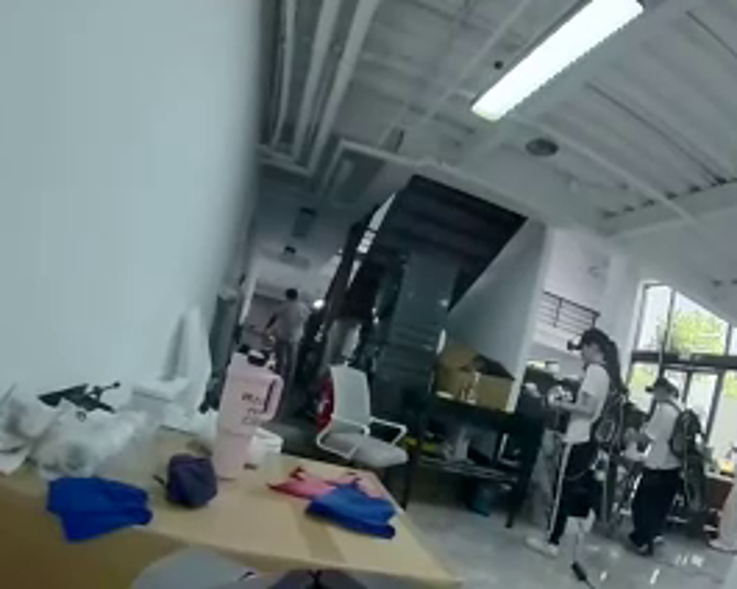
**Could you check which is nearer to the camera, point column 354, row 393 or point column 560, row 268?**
point column 354, row 393

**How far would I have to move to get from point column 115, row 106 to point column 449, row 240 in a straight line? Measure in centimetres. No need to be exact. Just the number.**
363

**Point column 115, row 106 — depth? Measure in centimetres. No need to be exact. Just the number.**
74

